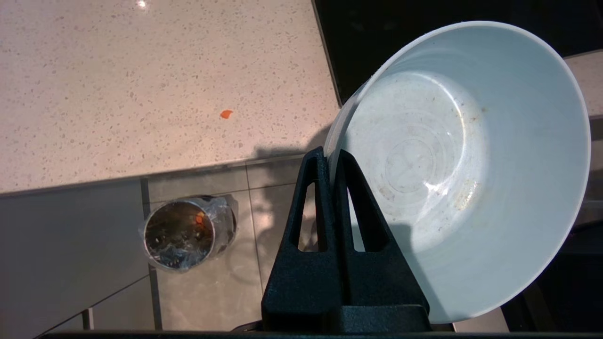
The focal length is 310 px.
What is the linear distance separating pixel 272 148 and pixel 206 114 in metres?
0.082

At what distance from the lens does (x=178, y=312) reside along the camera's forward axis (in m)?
1.095

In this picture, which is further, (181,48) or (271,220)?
(271,220)

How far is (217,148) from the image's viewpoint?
1.098 feet

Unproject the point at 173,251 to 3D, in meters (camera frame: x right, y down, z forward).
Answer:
(-0.360, 0.216, 0.849)

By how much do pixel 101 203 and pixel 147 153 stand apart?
0.584m

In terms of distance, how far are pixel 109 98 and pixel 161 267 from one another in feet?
2.037

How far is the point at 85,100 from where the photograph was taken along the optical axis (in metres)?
0.327

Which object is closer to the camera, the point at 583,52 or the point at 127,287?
the point at 583,52

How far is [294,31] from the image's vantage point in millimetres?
356

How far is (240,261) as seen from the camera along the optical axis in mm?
1126

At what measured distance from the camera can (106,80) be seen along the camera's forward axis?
331 millimetres

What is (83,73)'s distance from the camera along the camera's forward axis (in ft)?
1.082

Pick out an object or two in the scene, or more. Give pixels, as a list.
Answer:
- crinkled clear liner (186,233)

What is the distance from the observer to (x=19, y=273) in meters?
0.527

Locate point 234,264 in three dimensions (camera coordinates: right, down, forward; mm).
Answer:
(-250, 333, 1123)

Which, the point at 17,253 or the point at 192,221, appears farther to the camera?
the point at 192,221

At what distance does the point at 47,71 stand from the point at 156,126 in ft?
0.430
